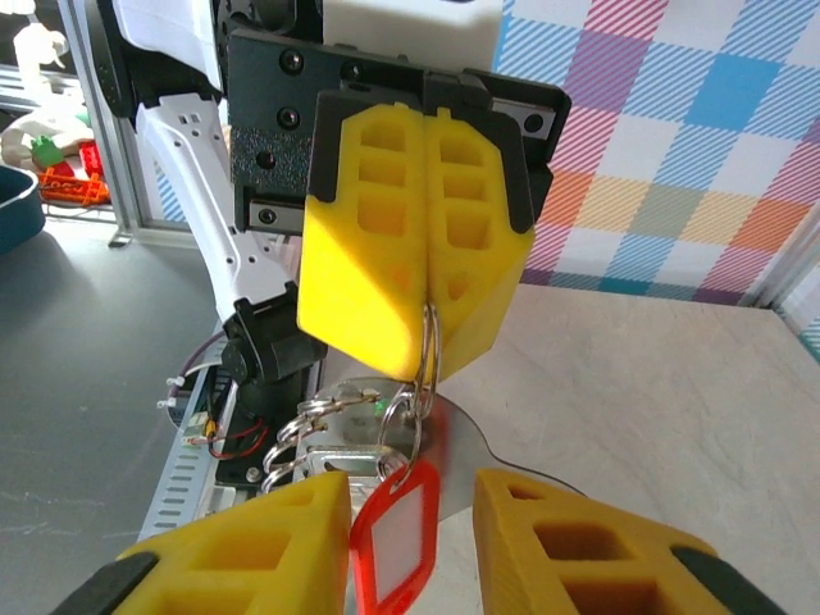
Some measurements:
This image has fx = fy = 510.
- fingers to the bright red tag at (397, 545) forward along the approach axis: 0.5 cm
